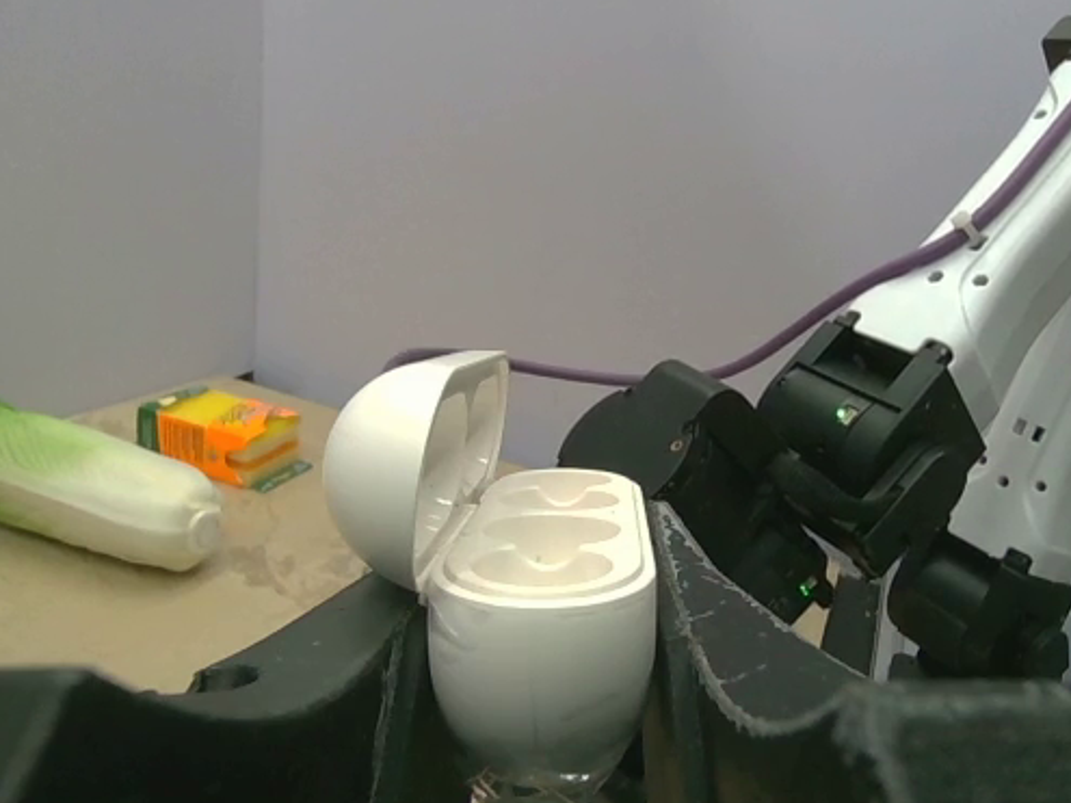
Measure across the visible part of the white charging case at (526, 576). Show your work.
Actual size ≈ 4.6 cm
Opposite edges: (409, 367), (623, 748)
Size in the image = √((623 - 409)² + (748 - 367)²) = 437 px
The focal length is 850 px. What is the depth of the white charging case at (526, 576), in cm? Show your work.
Depth = focal length · actual size / size in the image = 850 · 4.6 / 437 = 8.9 cm
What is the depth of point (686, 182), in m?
0.769
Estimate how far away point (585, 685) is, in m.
0.081
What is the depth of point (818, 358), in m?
0.354
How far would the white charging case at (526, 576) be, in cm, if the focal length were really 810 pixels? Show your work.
Depth = focal length · actual size / size in the image = 810 · 4.6 / 437 = 8.5 cm
